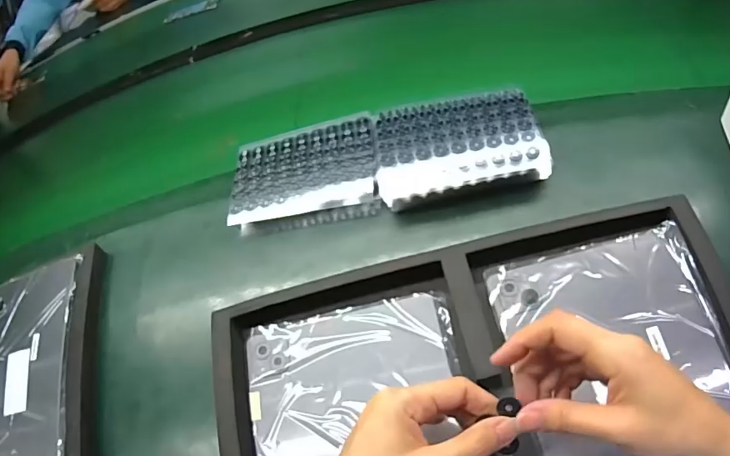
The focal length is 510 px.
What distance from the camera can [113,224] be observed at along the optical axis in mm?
581

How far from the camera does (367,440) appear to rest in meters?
0.249

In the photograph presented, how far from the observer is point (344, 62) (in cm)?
67.4

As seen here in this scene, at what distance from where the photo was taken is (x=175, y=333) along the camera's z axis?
1.587 feet

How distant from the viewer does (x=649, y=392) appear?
21.2 centimetres

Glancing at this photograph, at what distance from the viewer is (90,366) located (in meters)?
0.476

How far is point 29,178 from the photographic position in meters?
0.736

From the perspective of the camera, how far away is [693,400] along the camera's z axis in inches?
8.07

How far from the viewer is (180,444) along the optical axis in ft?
1.389
